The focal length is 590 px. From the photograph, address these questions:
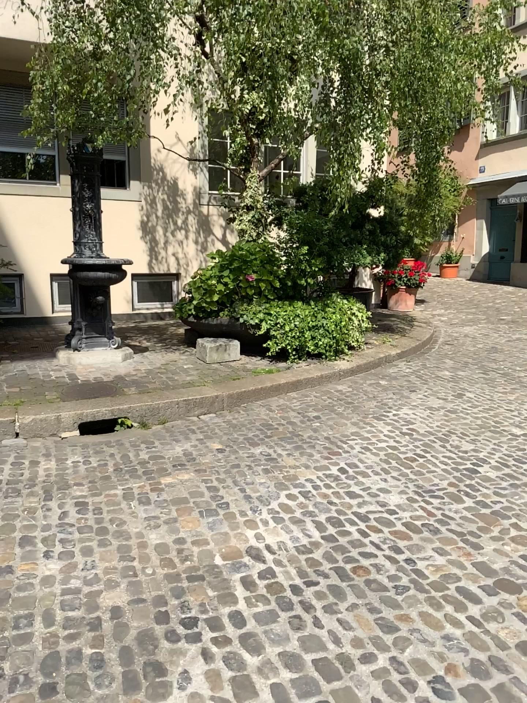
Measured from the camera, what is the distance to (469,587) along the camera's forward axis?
93.0 inches

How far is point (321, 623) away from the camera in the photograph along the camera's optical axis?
6.99 feet

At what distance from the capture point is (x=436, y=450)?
154 inches

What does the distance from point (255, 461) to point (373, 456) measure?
2.52ft

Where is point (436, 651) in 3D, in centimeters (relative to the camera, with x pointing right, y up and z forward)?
(59, -103, 200)

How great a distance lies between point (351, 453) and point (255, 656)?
200 cm

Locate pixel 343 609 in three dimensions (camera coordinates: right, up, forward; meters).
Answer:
(0.30, -0.98, 2.21)

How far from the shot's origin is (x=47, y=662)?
1895 millimetres

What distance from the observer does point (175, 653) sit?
6.42 feet

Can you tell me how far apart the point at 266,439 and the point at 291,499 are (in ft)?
3.29

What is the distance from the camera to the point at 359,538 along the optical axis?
2.73 metres

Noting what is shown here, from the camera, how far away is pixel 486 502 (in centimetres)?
313

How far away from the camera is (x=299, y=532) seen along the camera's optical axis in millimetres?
2770

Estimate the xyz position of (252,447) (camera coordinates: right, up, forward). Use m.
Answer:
(-0.08, -0.65, 3.91)

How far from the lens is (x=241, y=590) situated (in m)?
2.31
